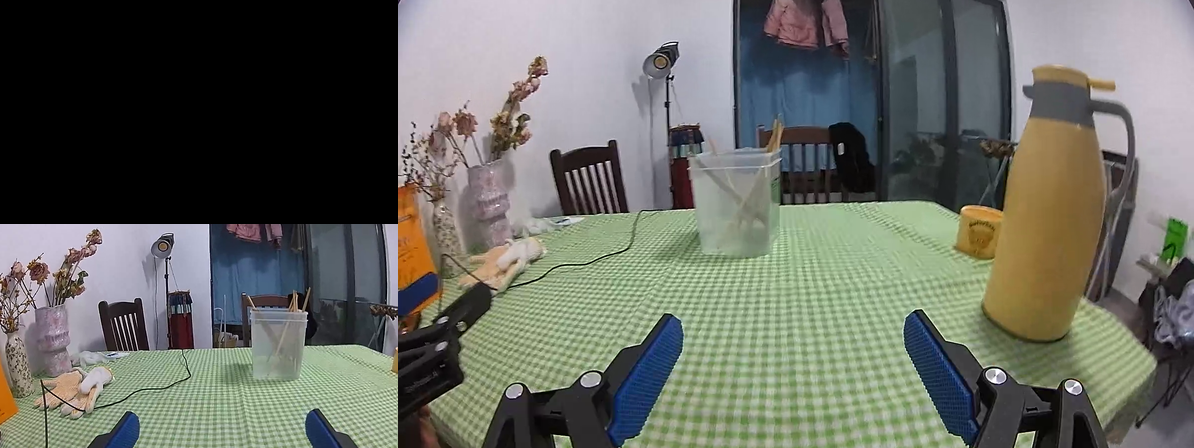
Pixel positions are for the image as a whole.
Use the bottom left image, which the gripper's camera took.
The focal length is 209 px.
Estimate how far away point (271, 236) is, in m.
2.35
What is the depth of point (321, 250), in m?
1.99
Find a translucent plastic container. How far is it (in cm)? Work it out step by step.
Position in the image: (278, 346)
Edge pixels: (251, 344), (304, 343)
Span in pixels = √((304 - 251)² + (344 - 343)²) = 53 px
Real span ≈ 13.6 cm
Distance from the camera = focal length × real span / span in pixels = 209 × 13.6 / 53 = 53.6 cm
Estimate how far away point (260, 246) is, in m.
2.94
